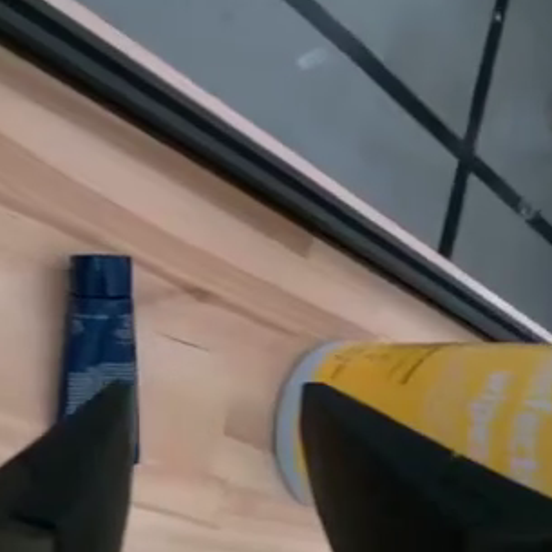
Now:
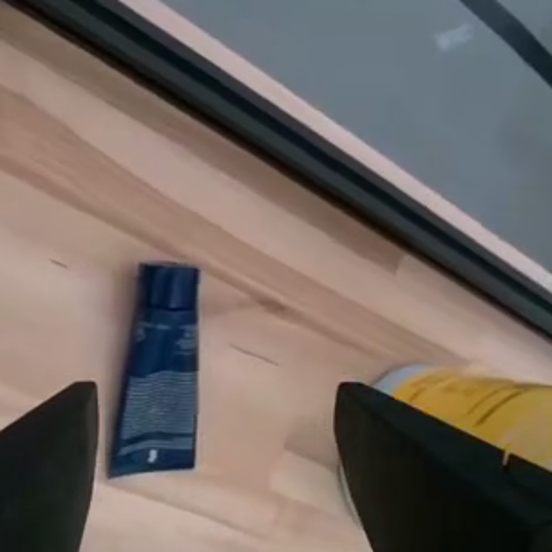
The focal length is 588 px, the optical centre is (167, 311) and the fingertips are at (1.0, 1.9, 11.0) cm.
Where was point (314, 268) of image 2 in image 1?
[234, 255]
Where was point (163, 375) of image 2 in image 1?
[104, 367]
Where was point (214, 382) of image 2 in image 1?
[150, 372]
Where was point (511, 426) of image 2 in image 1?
[430, 378]
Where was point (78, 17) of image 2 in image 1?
out of view
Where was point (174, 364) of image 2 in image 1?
[114, 355]
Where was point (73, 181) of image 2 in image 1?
out of view
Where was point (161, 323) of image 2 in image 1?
[99, 313]
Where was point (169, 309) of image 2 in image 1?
[107, 298]
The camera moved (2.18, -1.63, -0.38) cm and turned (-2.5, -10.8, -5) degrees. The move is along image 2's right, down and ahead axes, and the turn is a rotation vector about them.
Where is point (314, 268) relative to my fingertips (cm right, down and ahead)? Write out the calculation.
In image 1: (234, 255)
Lens distortion: small
Without the rotation = (234, 255) rotated by (2.5, 10.8, 5) degrees = (357, 237)
Parallax in x = 357 − 314 = 43 px
Pixels from centre = 357 − 167 = 190 px
Depth = (focal length × move right − pixels from centre × move ahead) ÷ parallax = (588 × 2.18 − 190 × (-0.38)) ÷ 43 = (1281.84 − (-72.2)) ÷ 43 = 1354.04 ÷ 43 = 31.5 cm
Right of the camera = (x − centre x) × depth ÷ focal length = (314 − 167) × 31.5 ÷ 588 = 7.9 cm
Down from the camera = (y − centre y) × depth ÷ focal length = (268 − 311) × 31.5 ÷ 588 = -2.3 cm
Offset = (right, down, depth) − fingertips = (7.9, -2.3, 31.5) − (1.0, 1.9, 11.0) = (6.9, -4.2, 20.5) cm
Would the fingertips close on that exact spot? no
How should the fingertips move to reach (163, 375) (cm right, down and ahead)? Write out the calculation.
In image 1: (104, 367)
Lens distortion: small
Without the rotation = (104, 367) rotated by (2.5, 10.8, 5) degrees = (212, 340)
Parallax in x = 212 − 163 = 49 px
Pixels from centre = 212 − 167 = 45 px
Depth = (focal length × move right − pixels from centre × move ahead) ÷ parallax = (588 × 2.18 − 45 × (-0.38)) ÷ 49 = (1281.84 − (-17.1)) ÷ 49 = 1298.94 ÷ 49 = 26.5 cm
Right of the camera = (x − centre x) × depth ÷ focal length = (163 − 167) × 26.5 ÷ 588 = -0.2 cm
Down from the camera = (y − centre y) × depth ÷ focal length = (375 − 311) × 26.5 ÷ 588 = 2.9 cm
Offset = (right, down, depth) − fingertips = (-0.2, 2.9, 26.5) − (1.0, 1.9, 11.0) = (-1.2, 1.0, 15.5) cm
Would the fingertips close on that exact spot? no
